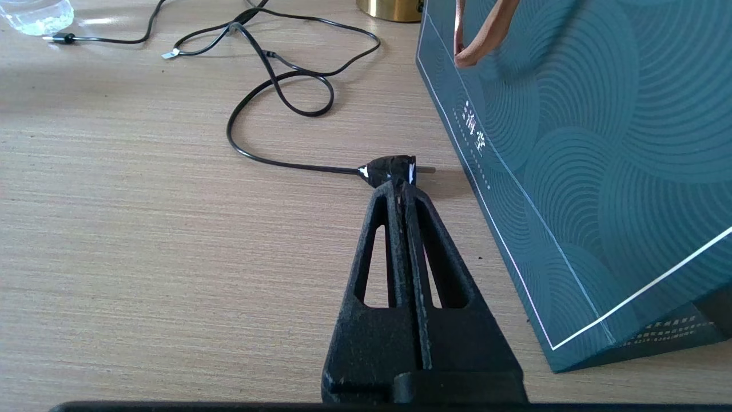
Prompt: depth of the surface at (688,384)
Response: 21 centimetres

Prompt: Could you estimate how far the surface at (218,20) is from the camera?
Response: 43 centimetres

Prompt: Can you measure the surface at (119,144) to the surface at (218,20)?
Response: 21 centimetres

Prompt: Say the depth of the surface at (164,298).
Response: 23 centimetres

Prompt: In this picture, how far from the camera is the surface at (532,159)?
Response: 20 centimetres

